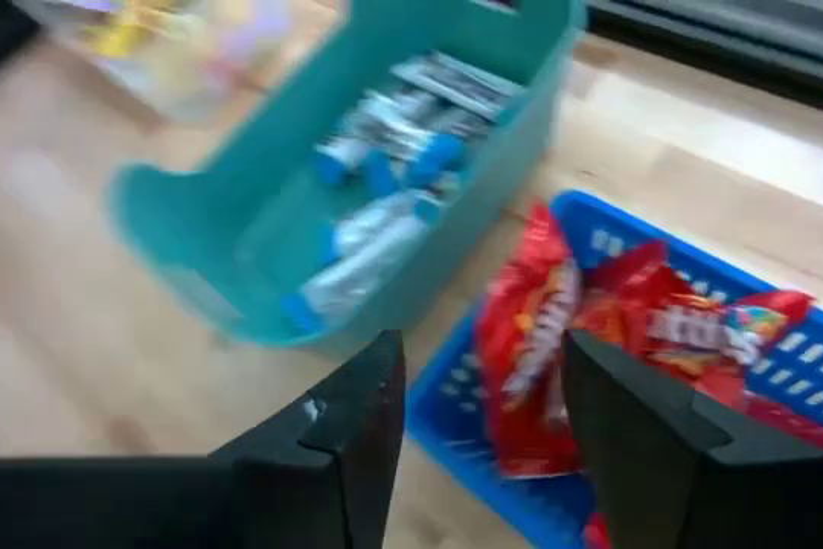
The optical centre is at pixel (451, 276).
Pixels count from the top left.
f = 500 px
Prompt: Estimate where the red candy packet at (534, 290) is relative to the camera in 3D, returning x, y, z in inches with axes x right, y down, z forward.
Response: (1.2, 0.2, 6.9)

